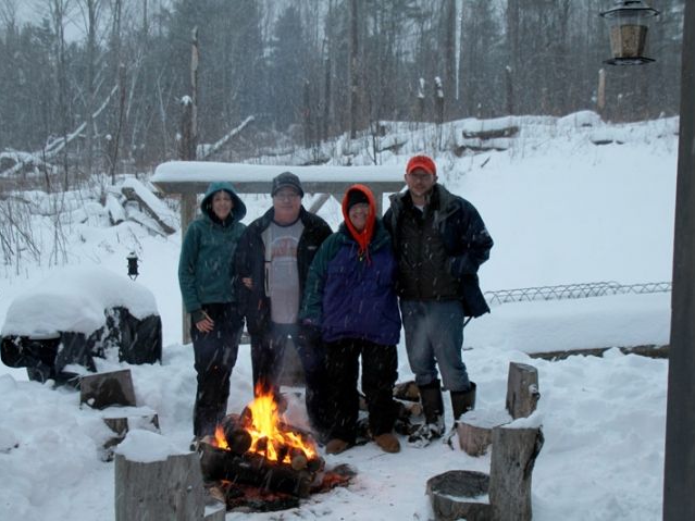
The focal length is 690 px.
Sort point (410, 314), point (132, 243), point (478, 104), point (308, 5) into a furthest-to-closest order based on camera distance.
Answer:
point (308, 5)
point (478, 104)
point (132, 243)
point (410, 314)

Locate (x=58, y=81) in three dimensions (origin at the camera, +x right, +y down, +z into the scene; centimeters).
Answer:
(-1067, -662, 2572)

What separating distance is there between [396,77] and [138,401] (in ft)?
72.1

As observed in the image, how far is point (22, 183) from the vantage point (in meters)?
17.9

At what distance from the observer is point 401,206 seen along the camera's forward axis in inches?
179

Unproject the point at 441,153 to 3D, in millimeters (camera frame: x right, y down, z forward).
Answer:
(2259, -2573, 16747)

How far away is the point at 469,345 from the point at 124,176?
13.8m

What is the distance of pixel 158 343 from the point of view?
5.70 metres

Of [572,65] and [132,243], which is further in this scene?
[572,65]

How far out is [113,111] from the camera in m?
26.8

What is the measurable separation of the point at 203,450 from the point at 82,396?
113 cm

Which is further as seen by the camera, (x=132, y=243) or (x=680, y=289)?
(x=132, y=243)

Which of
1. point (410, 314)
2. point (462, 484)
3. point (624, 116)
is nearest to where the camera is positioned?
point (462, 484)

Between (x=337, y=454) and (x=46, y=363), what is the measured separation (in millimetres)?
2189

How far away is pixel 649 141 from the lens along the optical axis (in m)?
16.3

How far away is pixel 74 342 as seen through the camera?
4.98 metres

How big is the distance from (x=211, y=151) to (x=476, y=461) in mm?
17989

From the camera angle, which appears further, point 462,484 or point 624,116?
point 624,116

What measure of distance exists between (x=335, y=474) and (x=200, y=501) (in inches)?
73.7

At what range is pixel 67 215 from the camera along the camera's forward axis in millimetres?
15194

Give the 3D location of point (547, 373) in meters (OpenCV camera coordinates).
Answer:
(1.60, 0.91, 5.55)

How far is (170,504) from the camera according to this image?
2.35 meters

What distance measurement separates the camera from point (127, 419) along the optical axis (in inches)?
176
